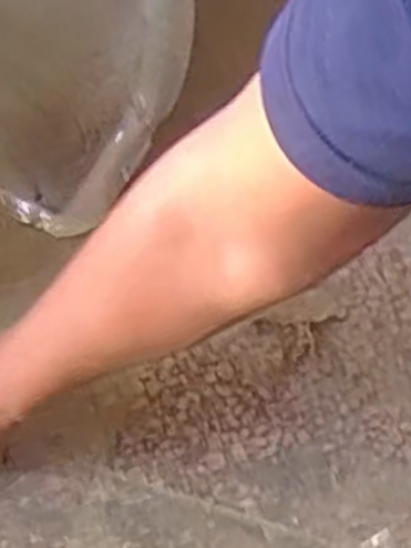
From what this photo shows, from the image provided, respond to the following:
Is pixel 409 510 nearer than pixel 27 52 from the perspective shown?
Yes

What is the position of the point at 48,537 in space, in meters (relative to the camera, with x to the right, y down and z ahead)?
(-0.120, 0.200, 0.651)

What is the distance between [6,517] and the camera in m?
0.66

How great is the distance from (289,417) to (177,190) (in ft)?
1.11

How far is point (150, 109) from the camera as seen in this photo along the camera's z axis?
2.717ft

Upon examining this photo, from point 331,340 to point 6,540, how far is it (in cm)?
31.6

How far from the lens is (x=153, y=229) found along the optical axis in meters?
0.45

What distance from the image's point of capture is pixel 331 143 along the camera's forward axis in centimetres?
33.3

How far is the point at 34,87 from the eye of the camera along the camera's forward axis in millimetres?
862

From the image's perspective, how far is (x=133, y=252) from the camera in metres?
0.47

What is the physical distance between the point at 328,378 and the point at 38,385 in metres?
0.28

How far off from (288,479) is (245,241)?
32.1cm

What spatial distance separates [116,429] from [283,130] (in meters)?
0.42

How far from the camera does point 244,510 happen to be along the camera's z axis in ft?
2.19

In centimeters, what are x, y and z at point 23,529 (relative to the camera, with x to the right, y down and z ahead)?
(-14.0, 19.7, 65.6)

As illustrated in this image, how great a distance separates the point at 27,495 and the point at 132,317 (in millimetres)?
256

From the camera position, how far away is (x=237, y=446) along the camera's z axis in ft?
2.29

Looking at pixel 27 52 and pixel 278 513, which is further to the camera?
pixel 27 52

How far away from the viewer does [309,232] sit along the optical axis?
0.39 meters

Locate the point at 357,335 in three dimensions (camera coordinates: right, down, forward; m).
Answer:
(0.129, 0.053, 0.763)
